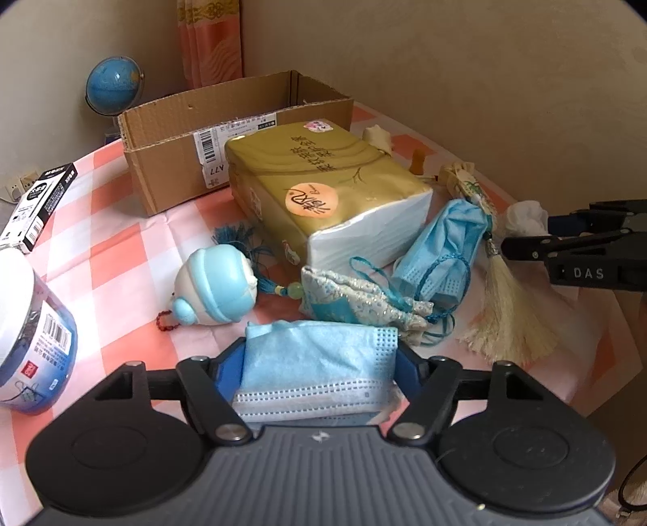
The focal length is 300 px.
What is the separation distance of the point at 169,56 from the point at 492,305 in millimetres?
1277

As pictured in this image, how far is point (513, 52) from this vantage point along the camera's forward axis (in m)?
0.203

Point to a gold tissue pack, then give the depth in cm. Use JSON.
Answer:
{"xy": [323, 189], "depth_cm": 16.8}

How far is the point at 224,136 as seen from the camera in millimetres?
225

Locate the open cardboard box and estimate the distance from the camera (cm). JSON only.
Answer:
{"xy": [227, 137], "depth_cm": 22.8}

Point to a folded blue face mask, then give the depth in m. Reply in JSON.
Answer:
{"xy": [319, 364], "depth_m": 0.125}

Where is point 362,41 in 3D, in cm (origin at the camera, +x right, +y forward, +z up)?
(6.5, 36.5, 35.9)

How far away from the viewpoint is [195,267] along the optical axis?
0.152m

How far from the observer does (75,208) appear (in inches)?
10.09

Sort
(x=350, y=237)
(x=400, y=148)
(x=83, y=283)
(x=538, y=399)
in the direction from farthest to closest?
(x=400, y=148), (x=83, y=283), (x=350, y=237), (x=538, y=399)

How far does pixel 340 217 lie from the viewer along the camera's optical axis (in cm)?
15.6

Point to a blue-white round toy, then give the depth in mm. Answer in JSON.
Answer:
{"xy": [216, 289], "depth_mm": 152}

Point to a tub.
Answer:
(28, 336)

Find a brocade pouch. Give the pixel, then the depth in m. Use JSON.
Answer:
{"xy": [356, 299], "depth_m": 0.145}

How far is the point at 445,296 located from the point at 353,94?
416 mm

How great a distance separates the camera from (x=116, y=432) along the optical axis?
0.050 meters

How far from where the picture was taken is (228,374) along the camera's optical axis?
110 mm

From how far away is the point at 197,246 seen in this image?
22.0 centimetres

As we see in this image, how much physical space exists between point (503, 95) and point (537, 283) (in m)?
0.210

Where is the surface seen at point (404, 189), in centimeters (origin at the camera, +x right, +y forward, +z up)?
(5.2, 17.6, 5.1)

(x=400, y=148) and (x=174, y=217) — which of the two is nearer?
(x=174, y=217)
